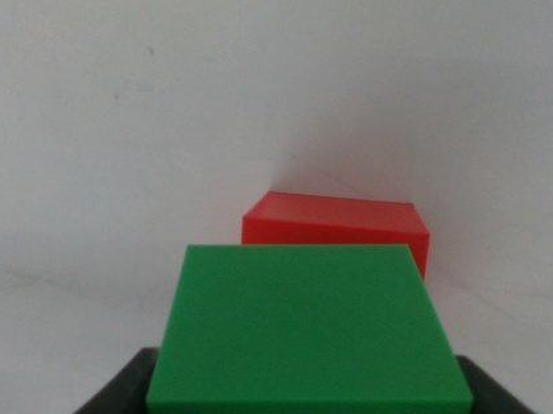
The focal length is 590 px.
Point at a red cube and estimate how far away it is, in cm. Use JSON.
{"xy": [337, 228], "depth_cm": 15.7}
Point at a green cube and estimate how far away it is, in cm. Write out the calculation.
Location: (306, 348)
Opposite edges: (157, 359), (455, 359)
Apparent size = 455 - 157 = 298 px
Actual size ≈ 5.1 cm
Distance from the camera = focal length × actual size / apparent size = 590 × 5.1 / 298 = 10.1 cm
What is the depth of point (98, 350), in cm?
22.1
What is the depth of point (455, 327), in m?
0.203
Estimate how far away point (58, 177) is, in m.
0.209
